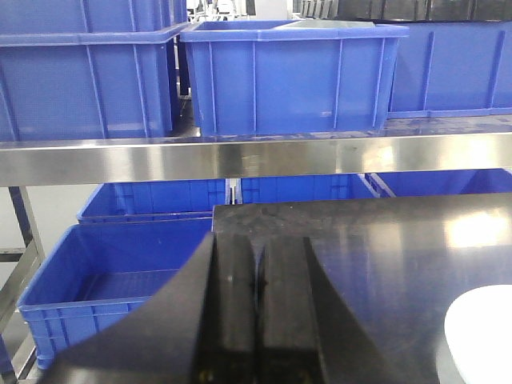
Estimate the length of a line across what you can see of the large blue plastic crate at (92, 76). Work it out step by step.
Real size ~ 16.0 cm
Opposite edges: (91, 33), (94, 137)
Size in pixels = sqrt((94 - 91)**2 + (137 - 33)**2) = 104 px
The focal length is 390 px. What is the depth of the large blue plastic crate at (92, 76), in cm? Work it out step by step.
Depth = focal length * real size / size in pixels = 390 * 16.0 / 104 = 60.0 cm
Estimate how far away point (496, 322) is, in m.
0.391
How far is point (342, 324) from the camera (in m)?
0.078
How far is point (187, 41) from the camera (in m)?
0.592
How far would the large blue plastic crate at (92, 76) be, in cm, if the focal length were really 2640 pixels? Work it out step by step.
Depth = focal length * real size / size in pixels = 2640 * 16.0 / 104 = 406.2 cm
